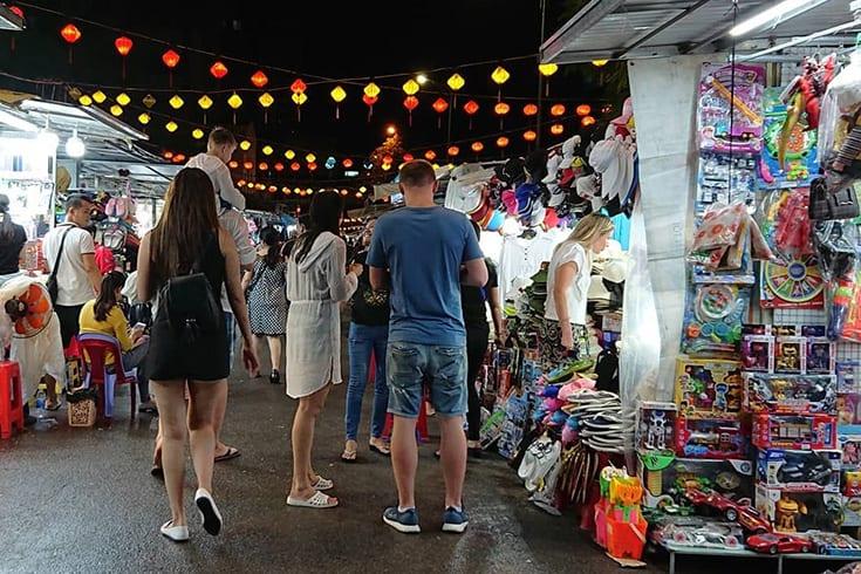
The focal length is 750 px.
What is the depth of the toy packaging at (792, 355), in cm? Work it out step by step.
Edges: (790, 336), (790, 373)
True span: about 19.8 cm
Span in pixels = 373 - 336 = 37 px
Distance from the camera = focal length * true span / span in pixels = 750 * 19.8 / 37 = 401.4 cm
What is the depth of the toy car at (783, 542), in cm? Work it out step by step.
Edges: (744, 543), (813, 543)
True span: about 34.0 cm
Span in pixels = 813 - 744 = 69 px
Distance from the camera = focal length * true span / span in pixels = 750 * 34.0 / 69 = 369.6 cm
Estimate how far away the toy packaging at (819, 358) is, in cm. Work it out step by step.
Edges: (819, 337), (819, 374)
True span: about 19.4 cm
Span in pixels = 374 - 337 = 37 px
Distance from the camera = focal length * true span / span in pixels = 750 * 19.4 / 37 = 393.2 cm
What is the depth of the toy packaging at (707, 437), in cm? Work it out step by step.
Edges: (674, 436), (749, 440)
True span: about 41.4 cm
Span in pixels = sqrt((749 - 674)^2 + (440 - 436)^2) = 75 px
Distance from the camera = focal length * true span / span in pixels = 750 * 41.4 / 75 = 414.0 cm
